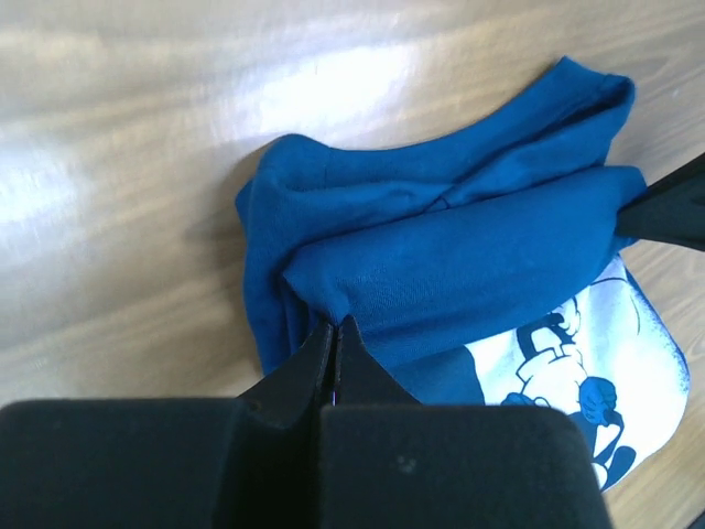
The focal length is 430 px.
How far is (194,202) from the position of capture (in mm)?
139

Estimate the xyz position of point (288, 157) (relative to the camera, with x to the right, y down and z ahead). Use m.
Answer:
(-0.022, -0.038, 0.144)

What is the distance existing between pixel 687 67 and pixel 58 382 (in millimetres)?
332

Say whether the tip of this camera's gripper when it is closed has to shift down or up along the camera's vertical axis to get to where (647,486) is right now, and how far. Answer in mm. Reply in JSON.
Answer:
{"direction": "down", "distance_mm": 148}

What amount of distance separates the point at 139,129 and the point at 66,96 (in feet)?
0.063

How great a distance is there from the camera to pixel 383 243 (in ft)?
0.500

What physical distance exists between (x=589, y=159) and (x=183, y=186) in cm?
17.9

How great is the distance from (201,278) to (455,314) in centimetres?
9.4

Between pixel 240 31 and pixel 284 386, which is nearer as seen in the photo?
pixel 284 386

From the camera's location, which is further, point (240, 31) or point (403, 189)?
point (403, 189)

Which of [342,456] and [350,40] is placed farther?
[350,40]

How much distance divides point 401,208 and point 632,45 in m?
0.160

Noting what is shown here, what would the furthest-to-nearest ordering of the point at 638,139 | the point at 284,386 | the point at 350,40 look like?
1. the point at 638,139
2. the point at 350,40
3. the point at 284,386

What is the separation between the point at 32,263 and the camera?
0.123m

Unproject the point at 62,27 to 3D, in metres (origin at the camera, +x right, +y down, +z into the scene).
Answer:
(-0.078, -0.065, 0.114)

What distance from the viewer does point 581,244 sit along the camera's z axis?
187mm

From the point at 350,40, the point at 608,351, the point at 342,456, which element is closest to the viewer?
the point at 342,456

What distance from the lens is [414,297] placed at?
0.508 feet

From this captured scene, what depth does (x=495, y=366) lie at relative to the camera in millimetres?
183

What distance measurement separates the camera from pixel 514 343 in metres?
0.187

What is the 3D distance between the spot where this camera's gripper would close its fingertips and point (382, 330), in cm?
1.8

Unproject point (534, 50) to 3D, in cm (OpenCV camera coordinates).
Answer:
(7.9, -9.6, 18.7)

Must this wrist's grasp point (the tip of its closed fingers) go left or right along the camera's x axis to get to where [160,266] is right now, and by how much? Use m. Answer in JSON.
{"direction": "left", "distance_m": 0.056}

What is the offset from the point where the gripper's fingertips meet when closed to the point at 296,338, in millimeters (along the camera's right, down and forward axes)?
(-14, 5, 1)

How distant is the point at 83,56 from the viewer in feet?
0.385

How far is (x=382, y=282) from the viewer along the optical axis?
150 mm

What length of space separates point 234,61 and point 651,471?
393mm
